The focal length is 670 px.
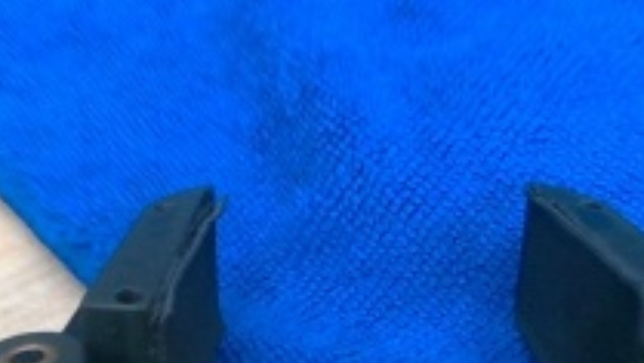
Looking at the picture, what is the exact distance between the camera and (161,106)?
0.405 ft

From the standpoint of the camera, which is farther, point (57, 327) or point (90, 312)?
point (57, 327)

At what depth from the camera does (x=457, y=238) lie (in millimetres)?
102

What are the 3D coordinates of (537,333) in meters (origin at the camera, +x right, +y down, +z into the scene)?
(0.029, 0.021, 0.091)

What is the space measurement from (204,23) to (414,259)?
6.9 cm

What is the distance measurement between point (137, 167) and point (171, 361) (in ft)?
0.164

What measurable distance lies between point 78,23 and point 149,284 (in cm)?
8.3

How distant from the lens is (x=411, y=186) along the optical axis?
0.105 metres

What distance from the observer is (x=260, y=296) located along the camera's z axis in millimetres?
99

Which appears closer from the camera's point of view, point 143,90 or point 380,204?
point 380,204

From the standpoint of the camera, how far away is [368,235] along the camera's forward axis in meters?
0.102

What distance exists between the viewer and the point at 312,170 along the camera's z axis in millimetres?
110

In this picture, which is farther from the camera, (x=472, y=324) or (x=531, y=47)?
(x=531, y=47)

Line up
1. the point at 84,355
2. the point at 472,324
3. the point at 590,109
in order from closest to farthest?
the point at 84,355 < the point at 472,324 < the point at 590,109

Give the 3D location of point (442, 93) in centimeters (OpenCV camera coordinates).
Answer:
(2.2, -1.6, 12.2)

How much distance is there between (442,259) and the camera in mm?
101

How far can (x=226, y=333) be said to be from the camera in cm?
9.5

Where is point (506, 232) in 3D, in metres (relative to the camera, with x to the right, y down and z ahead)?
(0.028, 0.008, 0.104)

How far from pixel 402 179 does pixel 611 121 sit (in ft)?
0.140

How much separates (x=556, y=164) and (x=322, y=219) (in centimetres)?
4.0

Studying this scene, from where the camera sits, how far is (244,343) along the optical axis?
94 millimetres

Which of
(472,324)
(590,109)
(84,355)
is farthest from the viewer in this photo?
(590,109)

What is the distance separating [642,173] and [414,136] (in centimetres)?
3.8
